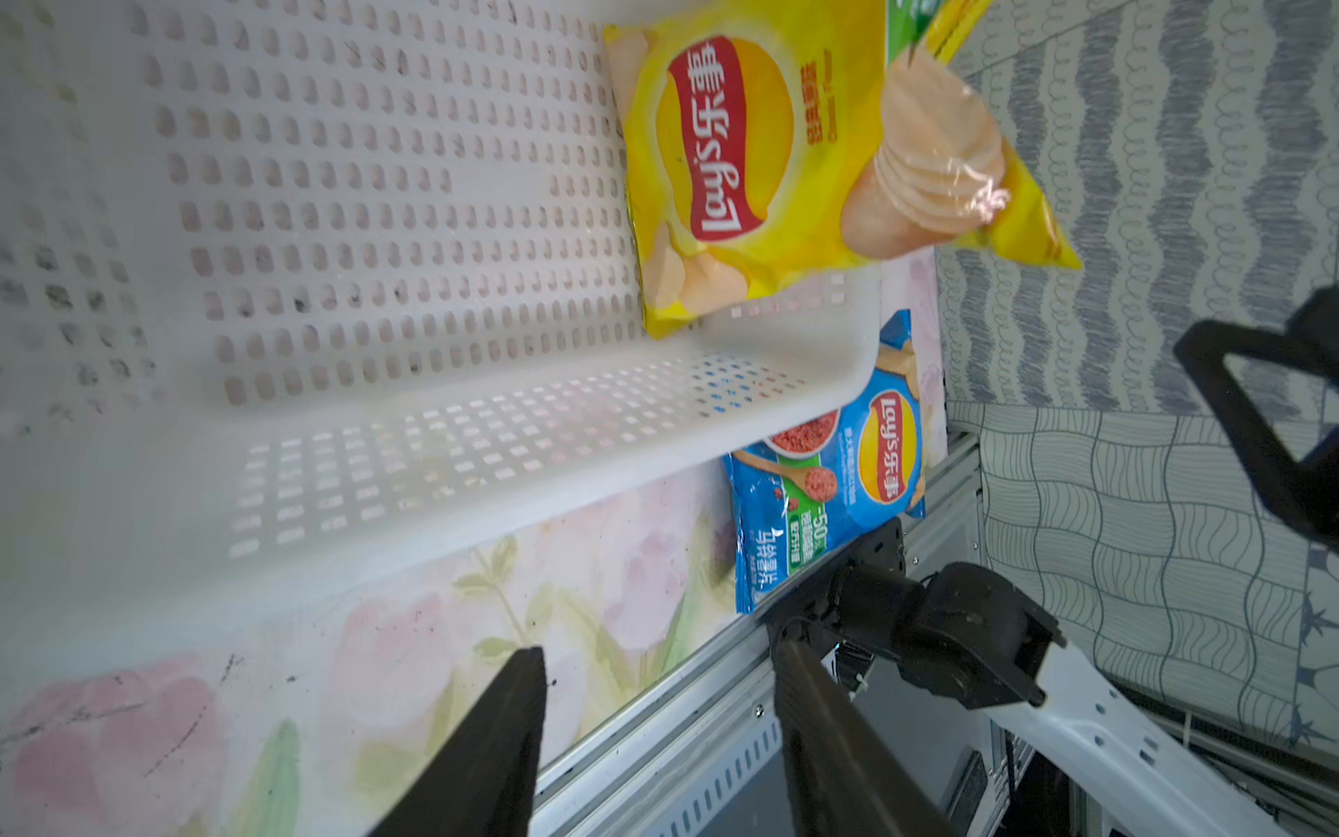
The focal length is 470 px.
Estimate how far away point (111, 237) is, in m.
0.17
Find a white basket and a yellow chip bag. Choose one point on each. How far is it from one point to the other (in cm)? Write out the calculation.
White basket: at (332, 361), depth: about 20.7 cm
Yellow chip bag: at (811, 158), depth: about 19.5 cm
Offset in the image plane: about 22.1 cm
Depth offset = 20.7 - 19.5 = 1.2 cm
Distance = sqrt(offset in the image plane^2 + depth offset^2) = sqrt(22.1^2 + 1.2^2) = 22.1 cm
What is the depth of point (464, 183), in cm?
23.4
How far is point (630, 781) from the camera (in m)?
0.32
